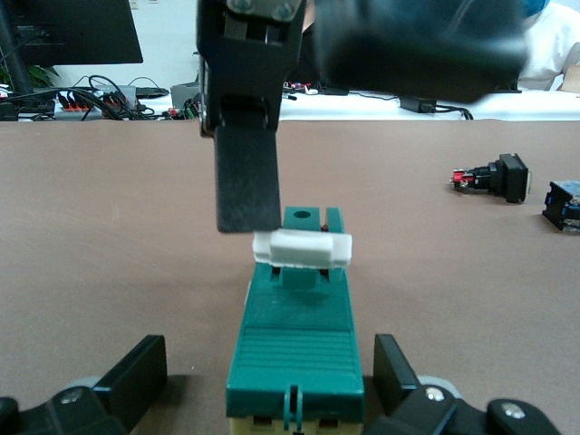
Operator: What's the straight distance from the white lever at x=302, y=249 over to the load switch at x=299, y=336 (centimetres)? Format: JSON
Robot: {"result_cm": 3.2}
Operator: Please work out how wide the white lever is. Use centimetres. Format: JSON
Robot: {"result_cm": 1.4}
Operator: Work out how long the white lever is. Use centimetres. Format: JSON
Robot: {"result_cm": 3.7}
